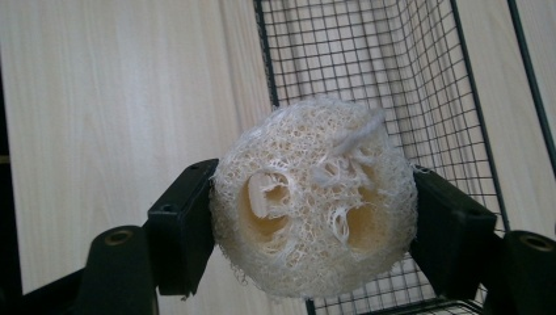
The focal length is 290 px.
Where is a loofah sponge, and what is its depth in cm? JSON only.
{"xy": [314, 198], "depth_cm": 7.2}
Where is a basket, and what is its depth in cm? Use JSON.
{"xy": [375, 51], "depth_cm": 28.5}
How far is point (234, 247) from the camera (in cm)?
7.9
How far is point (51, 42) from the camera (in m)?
0.270
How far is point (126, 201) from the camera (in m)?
0.258
